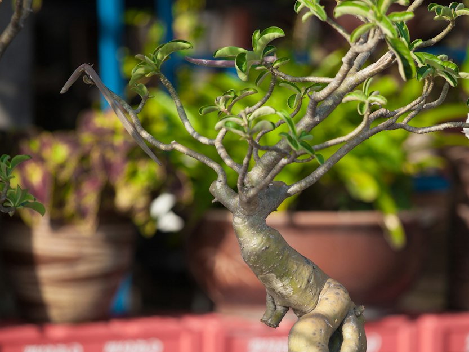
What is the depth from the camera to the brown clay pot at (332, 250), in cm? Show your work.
Edges: (188, 259), (423, 260)
Physical size parallel to the image plane: about 34.6 cm
Apparent size = sqrt((423 - 188)^2 + (260 - 259)^2) = 235 px
Focal length: about 3170 px
Distance = focal length * physical size / apparent size = 3170 * 34.6 / 235 = 466.7 cm
